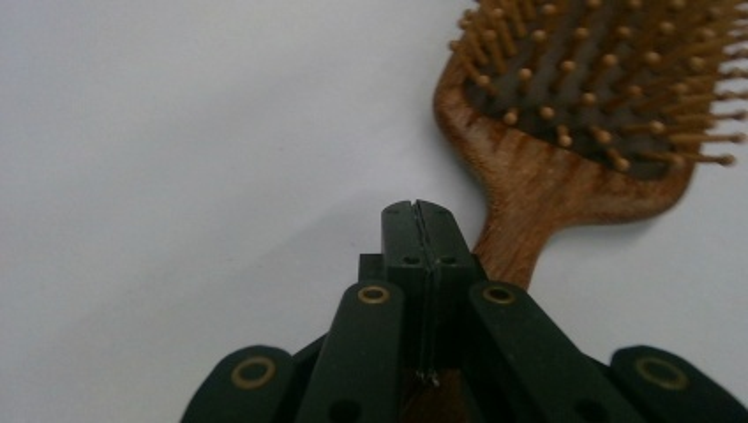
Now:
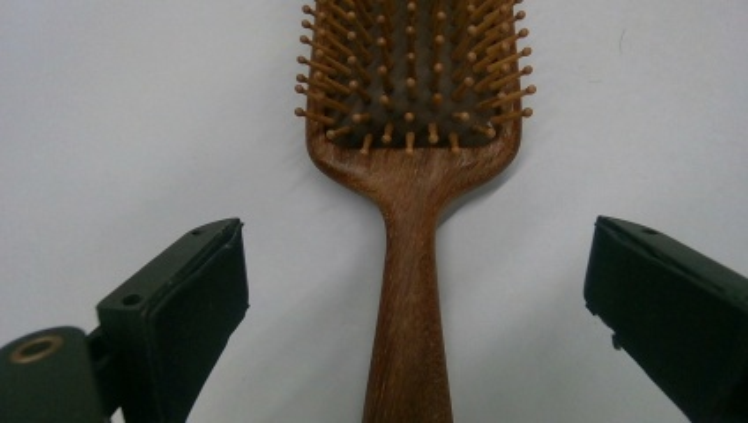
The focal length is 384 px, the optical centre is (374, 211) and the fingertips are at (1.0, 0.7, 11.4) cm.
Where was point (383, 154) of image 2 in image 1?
[519, 137]
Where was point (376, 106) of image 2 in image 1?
[544, 77]
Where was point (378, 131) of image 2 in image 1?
[528, 108]
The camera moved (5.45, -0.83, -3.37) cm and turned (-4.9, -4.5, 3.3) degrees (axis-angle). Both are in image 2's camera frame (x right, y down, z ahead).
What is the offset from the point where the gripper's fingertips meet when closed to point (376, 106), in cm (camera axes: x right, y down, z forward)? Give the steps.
Same point in image 1: (544, 77)
Lens distortion: small
Corrected for the turn = (544, 77) rotated by (4.9, 4.5, -3.3) degrees = (579, 21)
Parallax in x = 579 - 376 = 203 px
Pixels from centre = 579 - 374 = 205 px
Depth = (focal length × move right - pixels from centre × move ahead) / parallax = (384 × 5.45 - 205 × (-3.37)) / 203 = (2092.8 - (-690.85)) / 203 = 2783.65 / 203 = 13.7 cm
Right of the camera = (x - centre x) × depth / focal length = (376 - 374) × 13.7 / 384 = 0.1 cm
Down from the camera = (y - centre y) × depth / focal length = (106 - 211) × 13.7 / 384 = -3.7 cm
From the fingertips = (right, down, depth) - fingertips = (0.1, -3.7, 13.7) - (1.0, 0.7, 11.4) = (-0.9, -4.4, 2.3) cm
Is that point where the fingertips would close? no
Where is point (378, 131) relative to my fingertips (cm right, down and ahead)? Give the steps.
Same point in image 1: (528, 108)
Lens distortion: small
Corrected for the turn = (528, 108) rotated by (4.9, 4.5, -3.3) degrees = (562, 57)
Parallax in x = 562 - 378 = 184 px
Pixels from centre = 562 - 374 = 188 px
Depth = (focal length × move right - pixels from centre × move ahead) / parallax = (384 × 5.45 - 188 × (-3.37)) / 184 = (2092.8 - (-633.56)) / 184 = 2726.36 / 184 = 14.8 cm
Right of the camera = (x - centre x) × depth / focal length = (378 - 374) × 14.8 / 384 = 0.2 cm
Down from the camera = (y - centre y) × depth / focal length = (131 - 211) × 14.8 / 384 = -3.1 cm
From the fingertips = (right, down, depth) - fingertips = (0.2, -3.1, 14.8) - (1.0, 0.7, 11.4) = (-0.8, -3.8, 3.4) cm
Is that point where the fingertips would close? no
